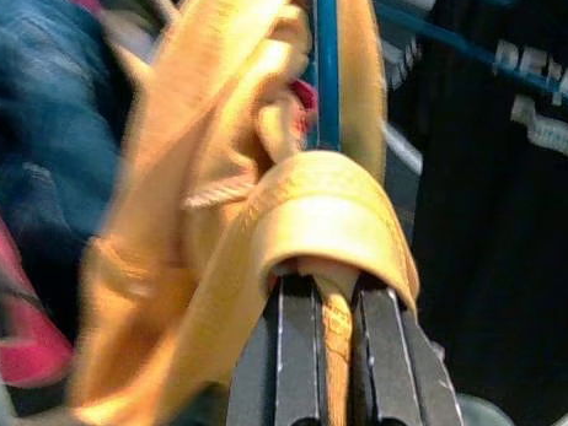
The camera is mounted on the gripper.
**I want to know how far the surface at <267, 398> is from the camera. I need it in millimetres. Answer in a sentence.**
Seen from the camera, the surface at <267, 398> lies at a depth of 72 mm.

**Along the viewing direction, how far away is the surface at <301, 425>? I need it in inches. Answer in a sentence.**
The camera sees the surface at <301, 425> at a depth of 2.7 in.

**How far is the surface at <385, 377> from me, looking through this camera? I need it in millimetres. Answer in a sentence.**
From the viewpoint of this photo, the surface at <385, 377> is 71 mm away.

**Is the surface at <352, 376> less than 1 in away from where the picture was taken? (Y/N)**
N.

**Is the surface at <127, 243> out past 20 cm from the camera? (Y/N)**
N.

